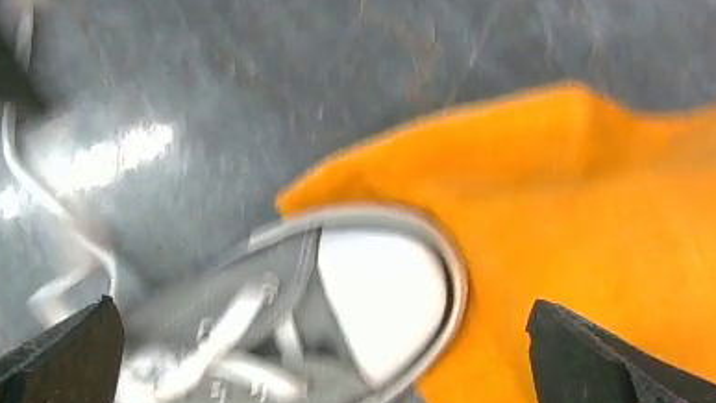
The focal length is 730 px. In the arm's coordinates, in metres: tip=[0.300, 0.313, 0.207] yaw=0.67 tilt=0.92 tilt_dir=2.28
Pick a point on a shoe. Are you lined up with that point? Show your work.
Shoe: at (333, 307)
Spot straight below the gripper: (346, 290)
Error right in the image ≈ -0.004 m
Error up in the image ≈ -0.007 m
Image right, in the arm's axes = (cos(yaw), sin(yaw)) = (cos(0.67), sin(0.67)) = (0.784, 0.621)
Image up, in the arm's axes = (-sin(yaw), cos(yaw)) = (-0.621, 0.784)
Move = error right × image right + error up × image up = -0.004 × (0.784, 0.621) + (-0.007) × (-0.621, 0.784) = (0.001, -0.008) m
Target = tip + move = (0.300, 0.313) + (0.001, -0.008) = (0.301, 0.305) m
Length of the move = √(0.001² + (-0.008)²) = 0.008 m
Lined up (within 0.02 m)? 0.008 < 0.02, so yes
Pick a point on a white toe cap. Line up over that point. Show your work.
White toe cap: at (383, 283)
Spot straight below the gripper: (346, 290)
Error right in the image ≈ 0.016 m
Error up in the image ≈ 0.003 m
Image right, in the arm's axes = (cos(yaw), sin(yaw)) = (cos(0.67), sin(0.67)) = (0.784, 0.621)
Image up, in the arm's axes = (-sin(yaw), cos(yaw)) = (-0.621, 0.784)
Move = error right × image right + error up × image up = 0.016 × (0.784, 0.621) + 0.003 × (-0.621, 0.784) = (0.011, 0.012) m
Target = tip + move = (0.300, 0.313) + (0.011, 0.012) = (0.311, 0.325) m
Length of the move = √(0.011² + 0.012²) = 0.016 m
Already lined up (within 0.02 m)? 0.016 < 0.02, so yes
